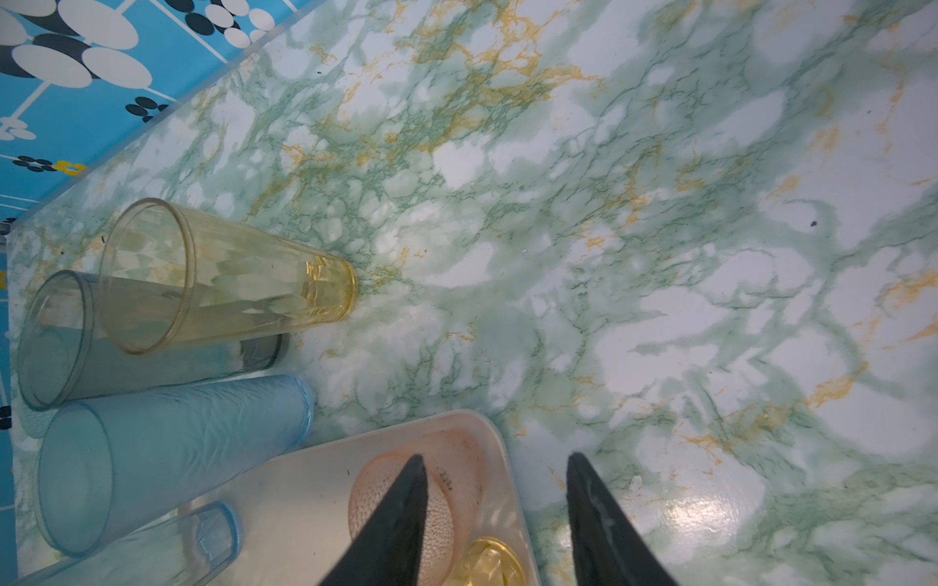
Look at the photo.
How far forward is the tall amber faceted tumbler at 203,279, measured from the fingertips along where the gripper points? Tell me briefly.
I'd say 10.0cm.
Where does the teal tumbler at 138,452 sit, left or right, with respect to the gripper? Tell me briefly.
Going by the photo, left.
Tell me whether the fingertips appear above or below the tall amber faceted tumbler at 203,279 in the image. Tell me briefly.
In the image, the fingertips are below the tall amber faceted tumbler at 203,279.
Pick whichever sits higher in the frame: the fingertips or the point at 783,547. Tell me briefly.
In the frame, the fingertips appear higher than the point at 783,547.
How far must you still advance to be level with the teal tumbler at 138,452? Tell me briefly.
Close to 6.9cm.
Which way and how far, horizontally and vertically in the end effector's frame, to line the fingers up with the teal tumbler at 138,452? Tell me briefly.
The gripper should go 20.6cm to the left and 8.0cm down.
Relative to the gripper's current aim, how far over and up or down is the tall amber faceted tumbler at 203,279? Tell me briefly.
Shift 15.7cm to the left and 1.0cm up.
